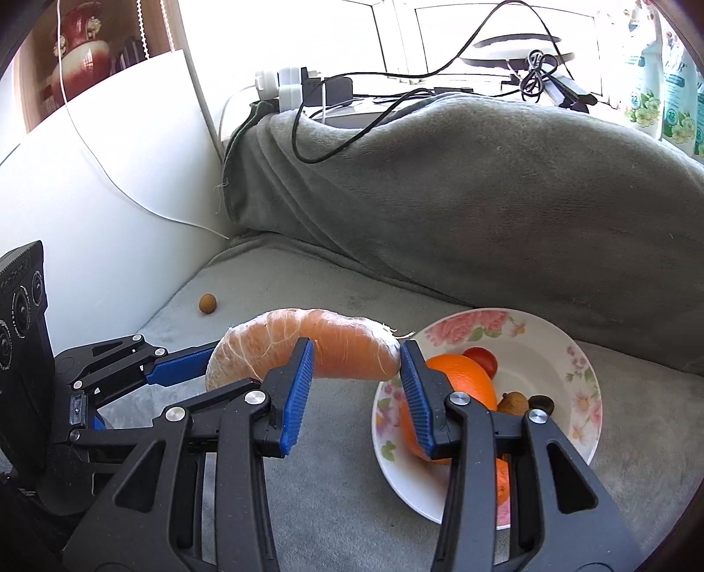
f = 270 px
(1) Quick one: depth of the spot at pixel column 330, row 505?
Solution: 0.15 metres
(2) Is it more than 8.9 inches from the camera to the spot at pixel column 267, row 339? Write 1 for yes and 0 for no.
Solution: 0
